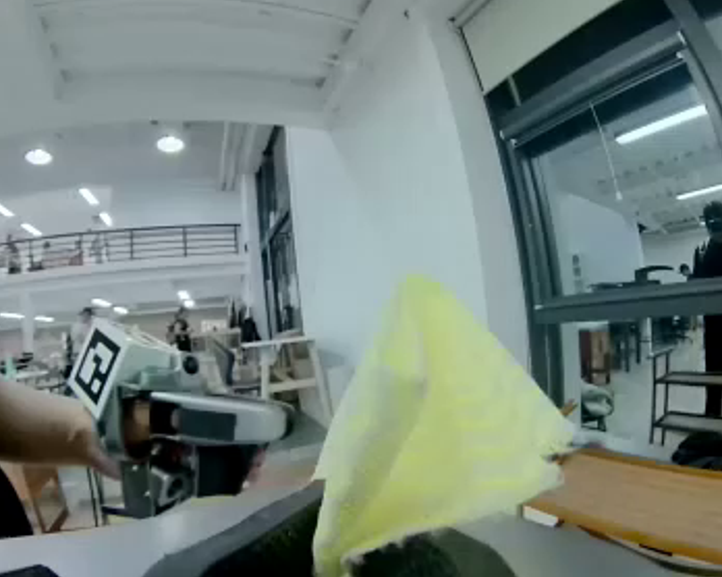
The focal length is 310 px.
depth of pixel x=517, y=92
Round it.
Around 128 cm.
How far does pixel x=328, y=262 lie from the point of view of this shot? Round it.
Around 253 cm.
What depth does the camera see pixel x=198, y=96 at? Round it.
Around 183 cm.
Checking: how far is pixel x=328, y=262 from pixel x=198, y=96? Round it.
Around 154 cm.
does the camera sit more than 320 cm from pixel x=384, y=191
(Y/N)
N.
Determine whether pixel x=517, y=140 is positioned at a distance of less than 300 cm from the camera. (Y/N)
Y.
